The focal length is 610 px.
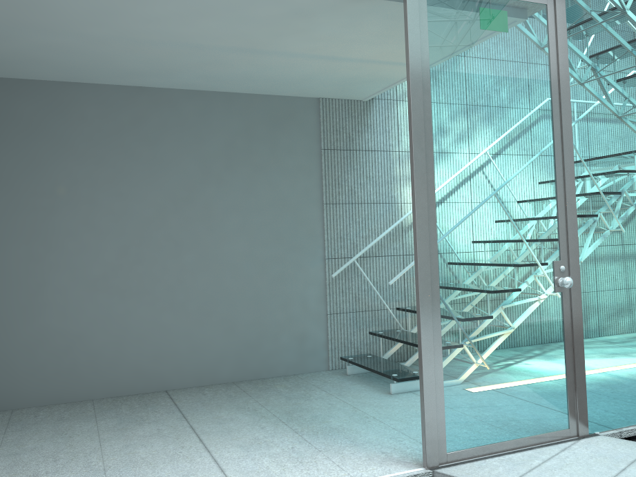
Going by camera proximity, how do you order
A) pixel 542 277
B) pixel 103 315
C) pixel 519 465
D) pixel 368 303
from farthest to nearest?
1. pixel 368 303
2. pixel 103 315
3. pixel 542 277
4. pixel 519 465

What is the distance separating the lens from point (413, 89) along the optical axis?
2.50 m

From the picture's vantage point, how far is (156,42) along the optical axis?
317cm

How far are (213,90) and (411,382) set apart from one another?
7.68ft

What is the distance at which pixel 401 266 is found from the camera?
4.72 m

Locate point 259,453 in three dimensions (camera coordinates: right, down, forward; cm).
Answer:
(-26, 96, 276)

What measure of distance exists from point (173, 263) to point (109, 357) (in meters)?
0.71

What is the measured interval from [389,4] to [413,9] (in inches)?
10.8

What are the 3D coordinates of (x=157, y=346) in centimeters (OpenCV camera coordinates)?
(-105, 70, 404)

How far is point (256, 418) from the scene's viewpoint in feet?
10.9

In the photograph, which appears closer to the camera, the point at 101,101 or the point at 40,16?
the point at 40,16

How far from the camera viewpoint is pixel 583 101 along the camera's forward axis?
9.39 ft

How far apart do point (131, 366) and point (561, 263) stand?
2693 millimetres

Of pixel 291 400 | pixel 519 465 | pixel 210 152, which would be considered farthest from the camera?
pixel 210 152

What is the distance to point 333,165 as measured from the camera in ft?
14.8

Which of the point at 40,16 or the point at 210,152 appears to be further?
the point at 210,152

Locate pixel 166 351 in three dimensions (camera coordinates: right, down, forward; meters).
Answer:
(-0.99, 0.74, 4.06)

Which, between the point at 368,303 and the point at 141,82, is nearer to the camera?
the point at 141,82

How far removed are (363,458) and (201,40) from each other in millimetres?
2186

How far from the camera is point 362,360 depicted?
4.22 m

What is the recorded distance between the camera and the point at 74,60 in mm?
3432

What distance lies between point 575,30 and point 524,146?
66 centimetres

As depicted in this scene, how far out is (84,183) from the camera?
3.89m
